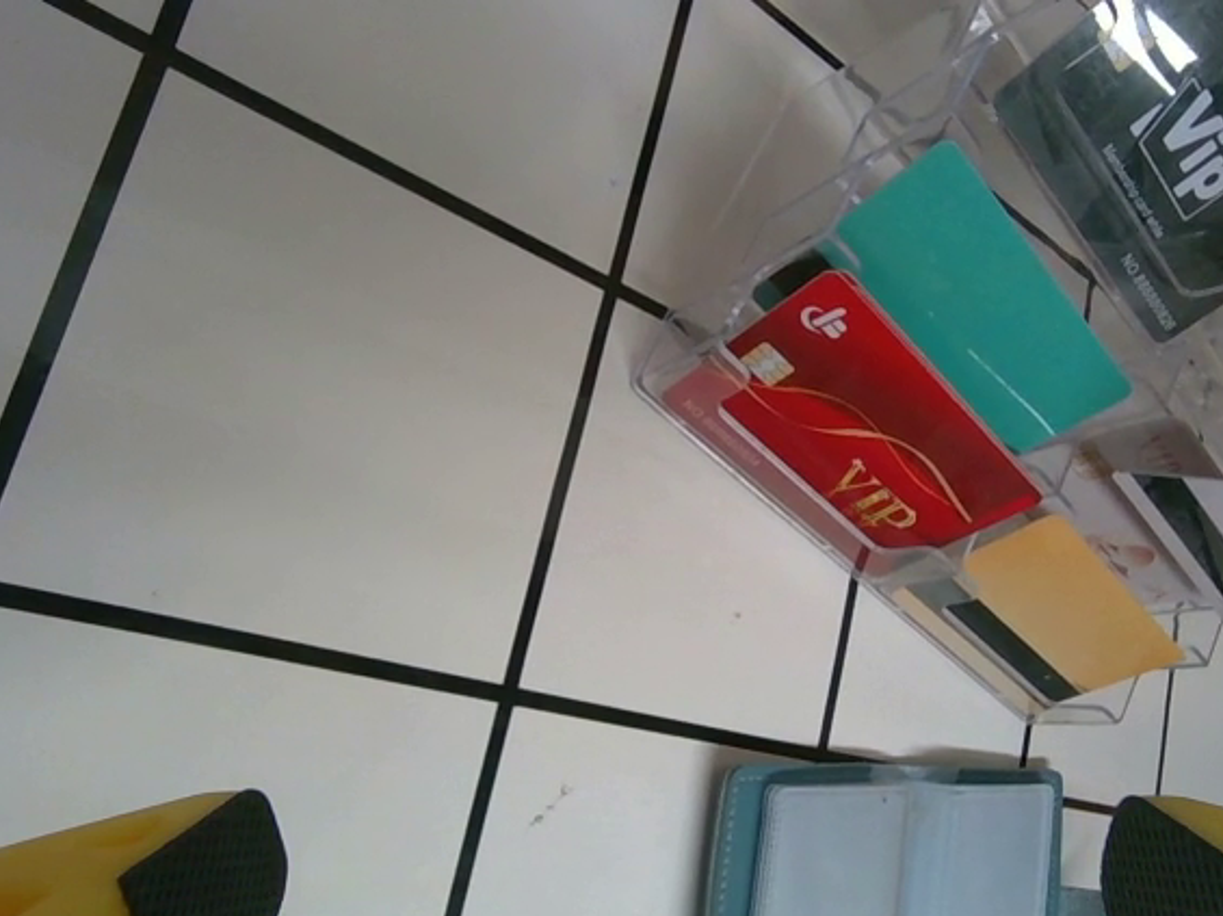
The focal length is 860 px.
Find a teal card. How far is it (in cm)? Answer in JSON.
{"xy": [936, 247], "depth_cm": 18.7}
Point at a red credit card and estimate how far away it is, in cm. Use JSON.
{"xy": [840, 399], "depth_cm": 20.6}
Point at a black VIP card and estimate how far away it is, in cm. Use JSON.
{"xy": [1176, 124], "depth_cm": 18.8}
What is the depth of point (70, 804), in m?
0.14
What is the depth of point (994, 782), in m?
0.28
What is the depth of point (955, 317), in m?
0.20
